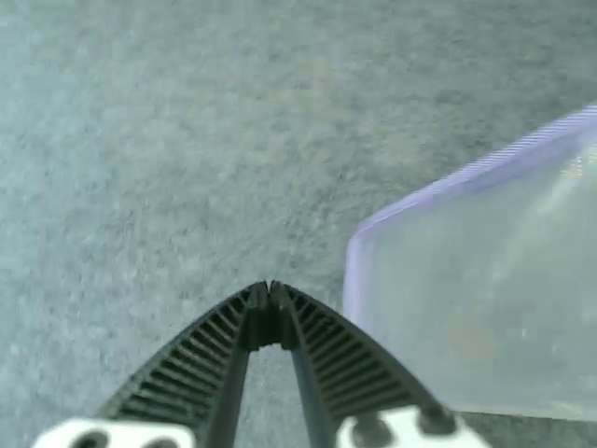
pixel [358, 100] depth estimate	292 mm
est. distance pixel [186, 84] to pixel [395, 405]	262 mm
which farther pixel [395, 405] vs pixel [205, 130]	Pixel [205, 130]
